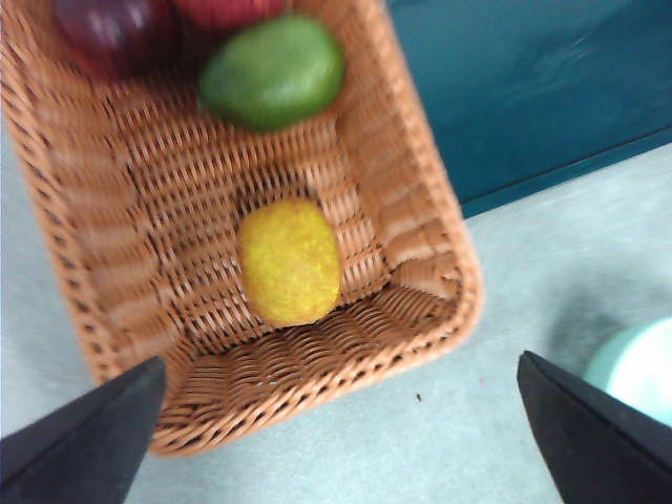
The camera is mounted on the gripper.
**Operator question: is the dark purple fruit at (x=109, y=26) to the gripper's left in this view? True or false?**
true

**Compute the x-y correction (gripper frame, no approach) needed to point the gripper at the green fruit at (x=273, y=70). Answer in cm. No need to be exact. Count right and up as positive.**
-4, 7

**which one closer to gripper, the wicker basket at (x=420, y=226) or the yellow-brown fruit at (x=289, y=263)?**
yellow-brown fruit

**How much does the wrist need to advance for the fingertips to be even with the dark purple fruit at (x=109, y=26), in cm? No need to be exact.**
16

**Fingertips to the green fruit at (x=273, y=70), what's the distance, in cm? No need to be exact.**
18

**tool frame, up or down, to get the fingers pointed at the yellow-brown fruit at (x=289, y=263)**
down

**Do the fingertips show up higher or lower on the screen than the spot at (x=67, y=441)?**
higher

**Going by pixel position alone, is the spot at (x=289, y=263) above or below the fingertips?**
above

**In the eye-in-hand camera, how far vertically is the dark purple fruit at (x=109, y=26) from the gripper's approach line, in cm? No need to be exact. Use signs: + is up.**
9

